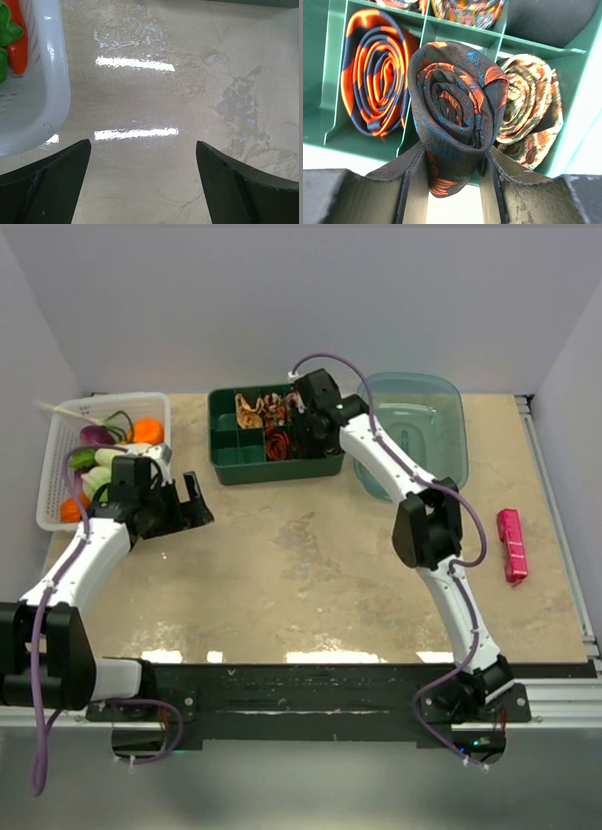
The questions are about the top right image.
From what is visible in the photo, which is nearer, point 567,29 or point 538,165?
point 567,29

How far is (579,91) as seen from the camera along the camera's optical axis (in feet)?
0.434

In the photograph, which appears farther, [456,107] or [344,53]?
[344,53]

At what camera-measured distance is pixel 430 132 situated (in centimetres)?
9.9

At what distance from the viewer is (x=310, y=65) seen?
19.1 cm

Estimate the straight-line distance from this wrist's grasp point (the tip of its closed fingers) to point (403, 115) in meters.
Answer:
0.046

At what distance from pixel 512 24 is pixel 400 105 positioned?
4.29 inches

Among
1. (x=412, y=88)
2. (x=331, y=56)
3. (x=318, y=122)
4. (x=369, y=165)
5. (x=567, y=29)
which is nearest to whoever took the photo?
(x=412, y=88)

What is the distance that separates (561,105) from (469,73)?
0.080 meters

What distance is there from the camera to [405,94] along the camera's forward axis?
14.9 cm

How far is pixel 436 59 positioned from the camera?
0.114 meters

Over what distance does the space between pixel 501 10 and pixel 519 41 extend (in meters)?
0.030

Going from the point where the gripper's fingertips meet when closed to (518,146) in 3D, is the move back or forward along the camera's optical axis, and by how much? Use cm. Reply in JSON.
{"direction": "forward", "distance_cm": 2.3}

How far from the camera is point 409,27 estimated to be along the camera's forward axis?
0.165 metres

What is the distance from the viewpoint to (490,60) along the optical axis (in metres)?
0.114

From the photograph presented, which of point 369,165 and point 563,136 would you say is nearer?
point 563,136

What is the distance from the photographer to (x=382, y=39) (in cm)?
15.0

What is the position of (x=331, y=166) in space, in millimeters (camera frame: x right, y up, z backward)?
(-162, -67, -237)

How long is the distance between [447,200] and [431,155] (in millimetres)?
174

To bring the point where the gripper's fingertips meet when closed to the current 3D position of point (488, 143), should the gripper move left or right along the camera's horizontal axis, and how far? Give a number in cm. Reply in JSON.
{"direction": "right", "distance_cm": 2.0}

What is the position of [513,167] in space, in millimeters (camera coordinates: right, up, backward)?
(26, -24, -82)

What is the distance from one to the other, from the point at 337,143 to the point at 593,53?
0.672 feet

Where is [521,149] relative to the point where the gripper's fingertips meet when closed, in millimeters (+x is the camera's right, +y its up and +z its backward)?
(61, -14, -19)

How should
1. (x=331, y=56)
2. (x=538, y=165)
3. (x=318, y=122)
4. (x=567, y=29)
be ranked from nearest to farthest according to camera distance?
(x=567, y=29), (x=538, y=165), (x=318, y=122), (x=331, y=56)

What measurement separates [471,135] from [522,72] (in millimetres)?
83

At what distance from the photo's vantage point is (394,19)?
150 millimetres

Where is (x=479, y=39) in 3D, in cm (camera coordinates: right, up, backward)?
(1.9, 6.4, -15.5)
